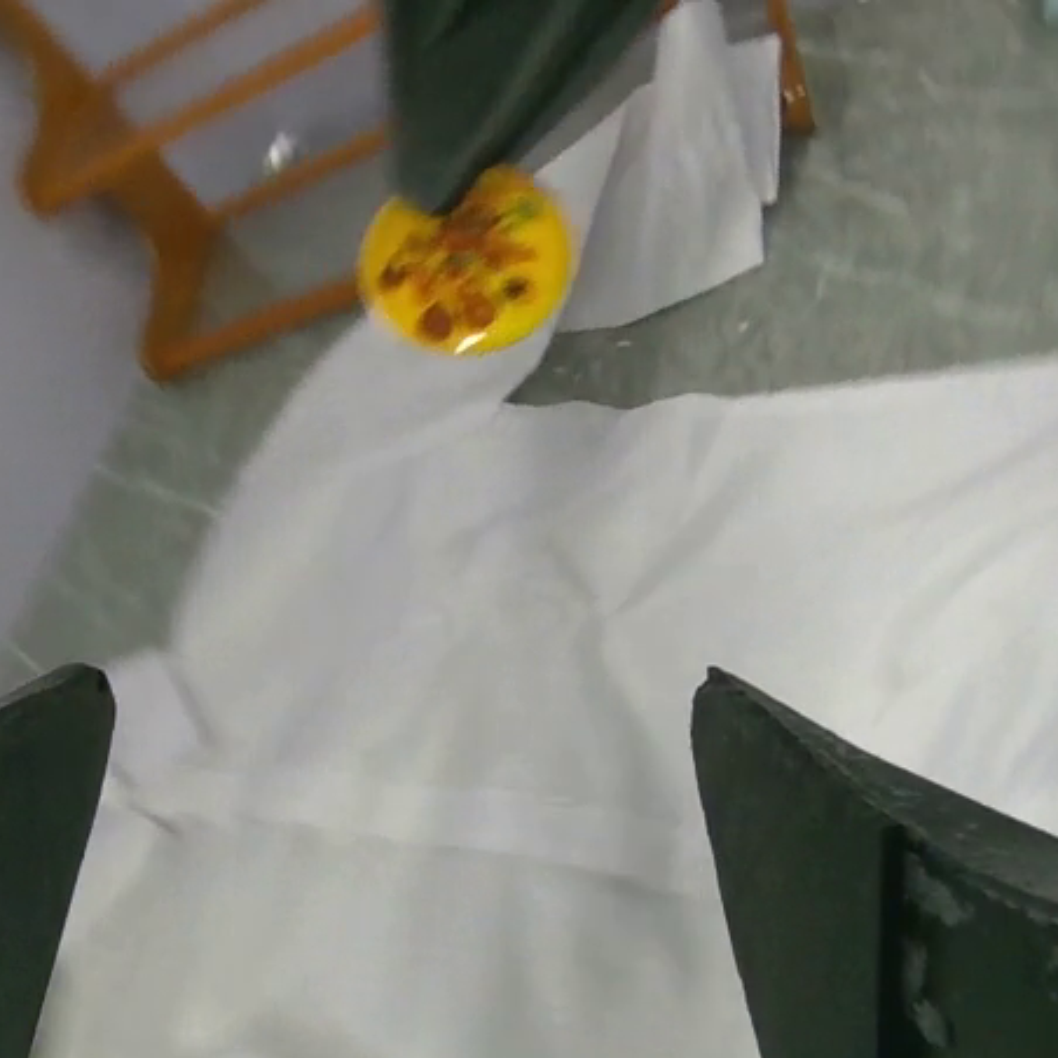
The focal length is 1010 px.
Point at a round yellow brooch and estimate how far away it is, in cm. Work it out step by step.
Position in the image: (466, 263)
Opposite edges: (364, 299), (570, 237)
Size in the image = sqrt((570 - 364)^2 + (299 - 237)^2) = 215 px
Physical size: about 4.4 cm
Depth = focal length * physical size / size in the image = 1010 * 4.4 / 215 = 20.7 cm
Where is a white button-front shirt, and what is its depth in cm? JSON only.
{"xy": [946, 588], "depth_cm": 38.7}
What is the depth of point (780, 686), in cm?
40.6
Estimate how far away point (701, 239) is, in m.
0.547
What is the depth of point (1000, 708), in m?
0.354
